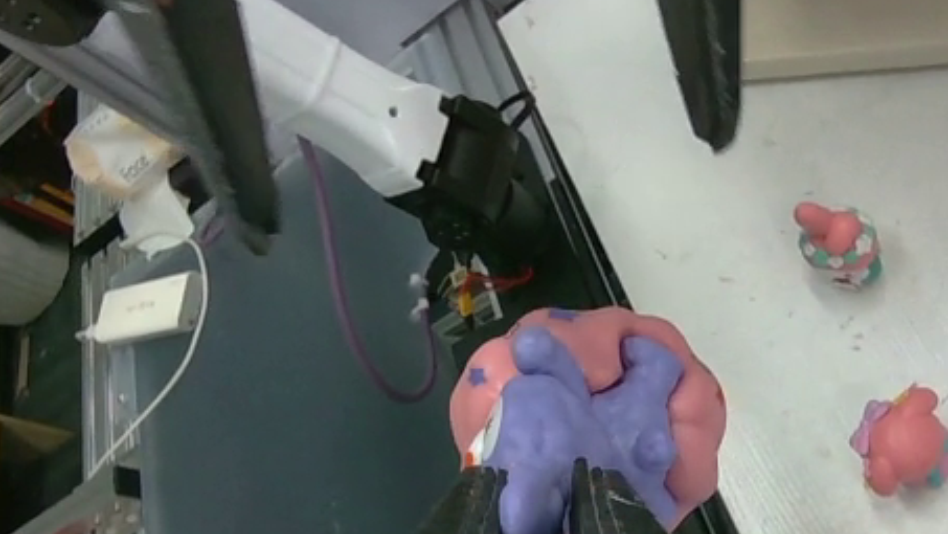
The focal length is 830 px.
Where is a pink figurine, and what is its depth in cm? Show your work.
Location: (900, 440)
Opposite edges: (885, 402), (922, 487)
Apparent size = √((922 − 885)² + (487 − 402)²) = 93 px
Actual size ≈ 4.7 cm
Distance = focal length × actual size / apparent size = 830 × 4.7 / 93 = 41.9 cm
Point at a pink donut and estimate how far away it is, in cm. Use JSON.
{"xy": [589, 334], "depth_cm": 18.9}
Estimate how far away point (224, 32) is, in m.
0.15
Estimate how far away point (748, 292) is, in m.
0.54
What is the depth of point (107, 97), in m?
0.71
